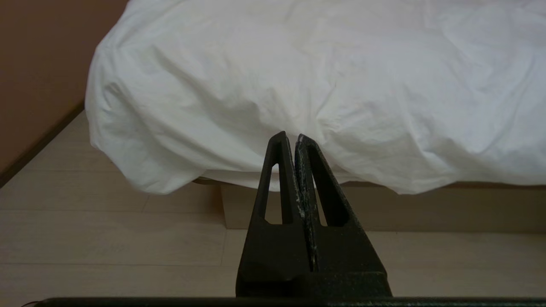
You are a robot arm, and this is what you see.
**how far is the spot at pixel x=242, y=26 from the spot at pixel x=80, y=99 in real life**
135.8 cm

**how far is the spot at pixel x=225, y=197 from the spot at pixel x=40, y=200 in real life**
73.5 cm

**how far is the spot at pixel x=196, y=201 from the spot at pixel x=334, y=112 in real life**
68.4 cm

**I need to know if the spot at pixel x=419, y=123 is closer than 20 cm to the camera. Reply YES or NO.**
NO

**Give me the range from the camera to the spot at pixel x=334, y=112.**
48.9 cm

